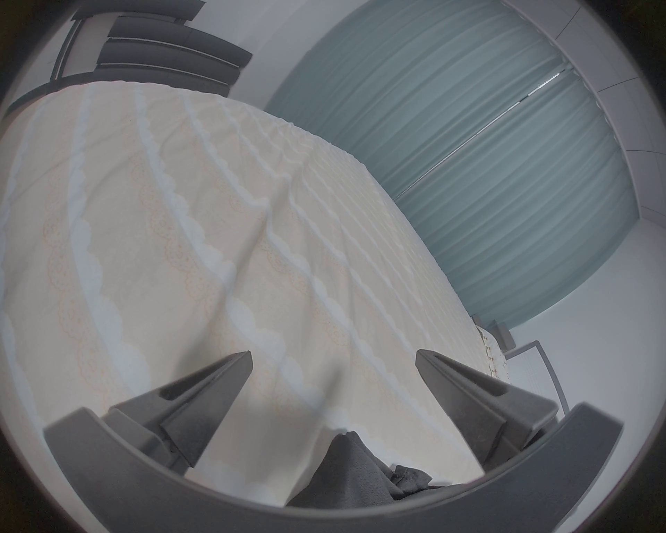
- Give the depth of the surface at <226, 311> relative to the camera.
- The camera is 4.0in from the surface at <226, 311>.
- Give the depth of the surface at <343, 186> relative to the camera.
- The camera is 17.1in from the surface at <343, 186>.
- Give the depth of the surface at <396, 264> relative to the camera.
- The camera is 15.8in from the surface at <396, 264>.
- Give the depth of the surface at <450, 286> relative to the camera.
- The camera is 41.1in from the surface at <450, 286>.
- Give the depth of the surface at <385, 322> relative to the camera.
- The camera is 9.2in from the surface at <385, 322>.
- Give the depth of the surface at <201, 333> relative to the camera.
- The camera is 3.3in from the surface at <201, 333>.
